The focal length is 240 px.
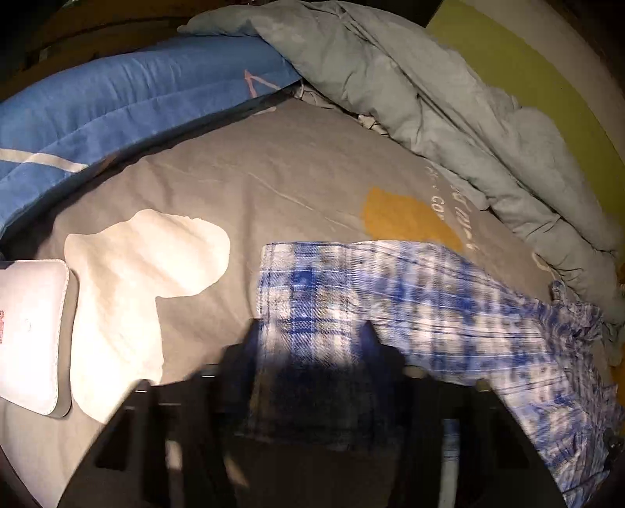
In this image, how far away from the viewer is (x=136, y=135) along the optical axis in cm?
14.6

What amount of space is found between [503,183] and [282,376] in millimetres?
474

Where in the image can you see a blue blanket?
(116,101)

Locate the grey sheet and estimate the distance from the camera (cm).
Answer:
[129,281], 10.6 cm

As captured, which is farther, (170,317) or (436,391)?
(170,317)

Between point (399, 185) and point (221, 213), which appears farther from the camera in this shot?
point (399, 185)

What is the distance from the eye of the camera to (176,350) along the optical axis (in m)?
0.095

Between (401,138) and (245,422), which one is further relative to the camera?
(401,138)

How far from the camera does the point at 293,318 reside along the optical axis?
0.120m

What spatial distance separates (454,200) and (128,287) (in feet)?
1.316

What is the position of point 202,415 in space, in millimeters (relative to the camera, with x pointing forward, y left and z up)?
(56, 33, -45)

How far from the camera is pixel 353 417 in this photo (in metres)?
0.095

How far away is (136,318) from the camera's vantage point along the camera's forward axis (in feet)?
0.316

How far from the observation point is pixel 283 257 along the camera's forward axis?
0.464 ft

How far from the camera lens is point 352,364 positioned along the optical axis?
0.112 metres

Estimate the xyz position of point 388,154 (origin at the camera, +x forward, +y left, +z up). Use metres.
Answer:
(0.345, -0.120, 0.174)

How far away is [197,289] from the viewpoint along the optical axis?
117mm

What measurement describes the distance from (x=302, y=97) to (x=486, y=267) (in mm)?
469
